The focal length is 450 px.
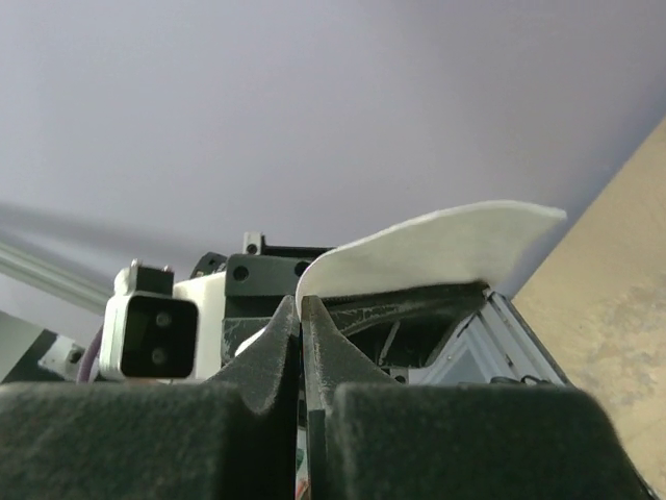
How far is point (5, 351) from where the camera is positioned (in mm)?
2836

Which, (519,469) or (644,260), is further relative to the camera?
(644,260)

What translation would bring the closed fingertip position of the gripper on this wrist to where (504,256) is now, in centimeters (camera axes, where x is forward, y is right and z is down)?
(0.1, 6.6, -1.5)

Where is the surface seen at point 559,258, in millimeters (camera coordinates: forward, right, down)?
(645, 314, 13)

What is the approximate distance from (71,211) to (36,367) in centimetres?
50.5

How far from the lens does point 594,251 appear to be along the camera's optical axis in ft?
1.94

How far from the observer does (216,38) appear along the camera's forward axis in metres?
0.56

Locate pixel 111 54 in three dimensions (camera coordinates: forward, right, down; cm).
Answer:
(55.5, -28.0, -24.7)

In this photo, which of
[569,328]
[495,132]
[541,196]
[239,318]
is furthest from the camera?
[541,196]

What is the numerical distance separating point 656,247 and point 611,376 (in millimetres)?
151

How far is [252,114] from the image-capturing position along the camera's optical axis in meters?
0.60

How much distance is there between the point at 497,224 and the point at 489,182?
1.801ft

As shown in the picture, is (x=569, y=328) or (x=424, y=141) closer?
(x=569, y=328)

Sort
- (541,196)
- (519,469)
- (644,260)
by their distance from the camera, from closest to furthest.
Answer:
(519,469) < (644,260) < (541,196)

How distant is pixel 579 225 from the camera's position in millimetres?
637

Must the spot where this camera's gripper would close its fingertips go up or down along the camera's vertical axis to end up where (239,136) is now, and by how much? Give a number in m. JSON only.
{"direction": "up", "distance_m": 0.171}

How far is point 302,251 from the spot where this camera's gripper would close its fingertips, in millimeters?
101

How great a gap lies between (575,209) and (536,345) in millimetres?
212

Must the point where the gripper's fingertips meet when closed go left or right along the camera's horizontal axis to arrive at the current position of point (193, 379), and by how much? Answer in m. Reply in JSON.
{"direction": "left", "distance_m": 0.062}

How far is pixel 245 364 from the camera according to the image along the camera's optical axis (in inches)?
3.44

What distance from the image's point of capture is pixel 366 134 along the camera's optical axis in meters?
0.62

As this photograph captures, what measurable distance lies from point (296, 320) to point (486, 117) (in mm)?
575

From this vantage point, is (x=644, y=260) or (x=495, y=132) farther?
(x=495, y=132)

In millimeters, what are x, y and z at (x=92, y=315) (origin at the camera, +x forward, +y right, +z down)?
(877, -486, 131)

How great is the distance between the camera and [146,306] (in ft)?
0.70

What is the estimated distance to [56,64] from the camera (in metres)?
0.56

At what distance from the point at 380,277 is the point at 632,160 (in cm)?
58.5
